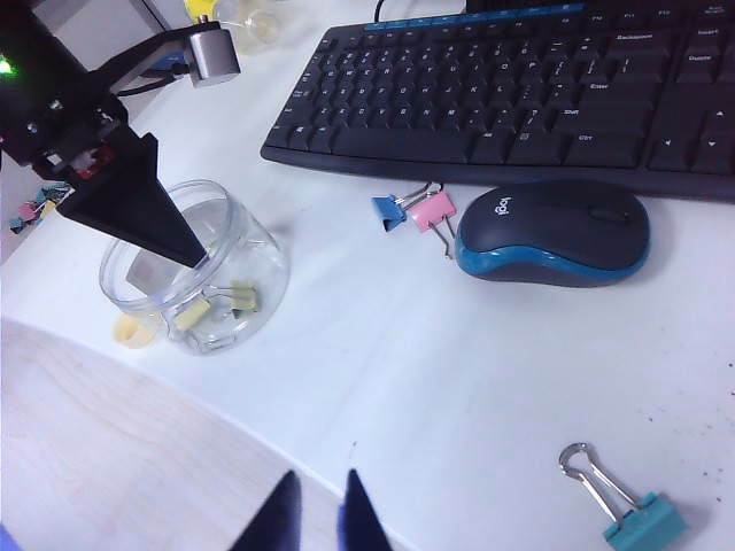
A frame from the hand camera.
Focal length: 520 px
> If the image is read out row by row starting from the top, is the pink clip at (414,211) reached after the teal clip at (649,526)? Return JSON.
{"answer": "no"}
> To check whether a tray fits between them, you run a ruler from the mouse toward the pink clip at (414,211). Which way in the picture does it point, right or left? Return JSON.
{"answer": "left"}
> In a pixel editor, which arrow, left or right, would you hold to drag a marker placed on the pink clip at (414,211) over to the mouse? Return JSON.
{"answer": "right"}
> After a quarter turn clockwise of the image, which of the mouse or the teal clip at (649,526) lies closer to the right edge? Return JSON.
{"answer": "the mouse"}
